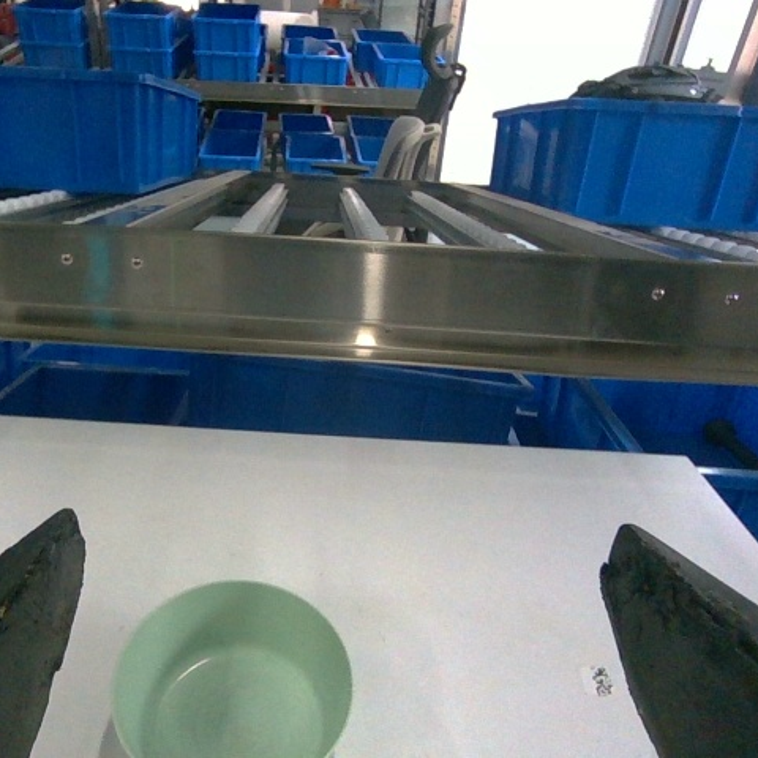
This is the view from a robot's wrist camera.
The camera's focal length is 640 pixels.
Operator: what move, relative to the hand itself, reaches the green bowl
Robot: left 4.3 cm, down 25.4 cm, forward 16.0 cm
